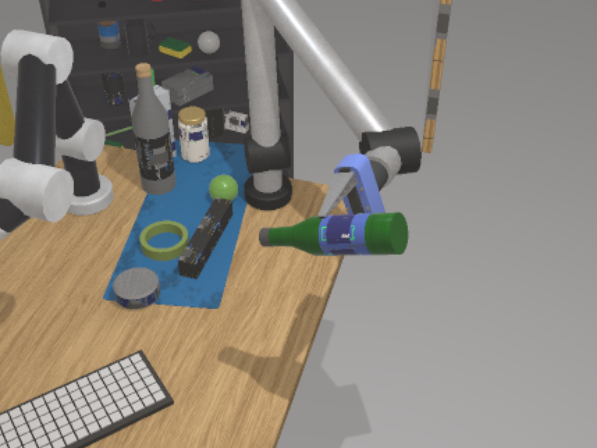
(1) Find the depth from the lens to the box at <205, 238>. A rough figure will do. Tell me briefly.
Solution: Roughly 1.6 m.
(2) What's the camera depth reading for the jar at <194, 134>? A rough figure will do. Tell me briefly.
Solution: Roughly 1.8 m from the viewpoint.
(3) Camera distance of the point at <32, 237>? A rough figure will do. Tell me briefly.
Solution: 1.7 m or so.
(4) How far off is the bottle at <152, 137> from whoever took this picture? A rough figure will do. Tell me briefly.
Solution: About 1.7 m from the camera.
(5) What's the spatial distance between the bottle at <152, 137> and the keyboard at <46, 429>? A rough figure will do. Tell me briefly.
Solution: It comes to 0.6 m.
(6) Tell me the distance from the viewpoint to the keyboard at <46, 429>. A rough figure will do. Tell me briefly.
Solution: 1.3 m.
